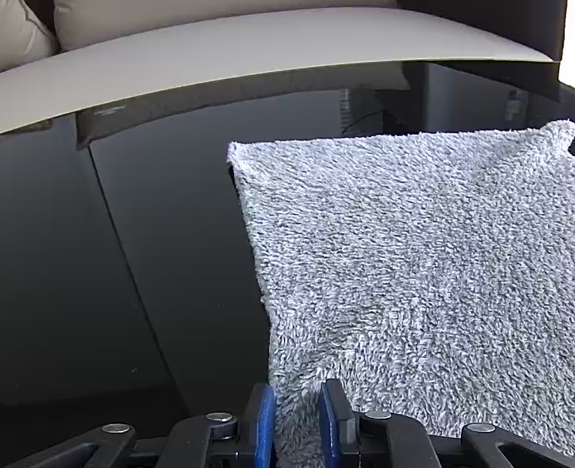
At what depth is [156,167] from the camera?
342 mm

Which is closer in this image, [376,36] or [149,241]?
[149,241]

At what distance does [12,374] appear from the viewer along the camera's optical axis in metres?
0.191

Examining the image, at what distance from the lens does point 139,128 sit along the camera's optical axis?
41.3 cm

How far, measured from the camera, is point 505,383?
16.2 cm

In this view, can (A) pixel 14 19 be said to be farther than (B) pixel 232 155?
Yes

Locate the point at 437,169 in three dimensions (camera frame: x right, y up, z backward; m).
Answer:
(0.096, 0.043, -0.295)

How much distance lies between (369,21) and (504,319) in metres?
0.868

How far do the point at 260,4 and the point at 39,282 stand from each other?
104.5 centimetres

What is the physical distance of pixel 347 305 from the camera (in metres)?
0.205

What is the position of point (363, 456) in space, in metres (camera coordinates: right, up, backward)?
(0.016, -0.048, -0.094)

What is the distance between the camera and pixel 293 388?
0.166 metres

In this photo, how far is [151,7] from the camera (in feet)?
3.443

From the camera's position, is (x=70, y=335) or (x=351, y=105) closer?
(x=70, y=335)

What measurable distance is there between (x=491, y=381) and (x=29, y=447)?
0.620 ft

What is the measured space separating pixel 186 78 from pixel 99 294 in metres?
0.490

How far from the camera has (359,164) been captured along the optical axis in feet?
1.012

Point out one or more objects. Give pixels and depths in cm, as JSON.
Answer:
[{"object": "glossy black table", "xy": [54, 271], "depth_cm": 25.2}, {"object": "fluffy grey towel", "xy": [467, 271], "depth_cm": 21.7}]
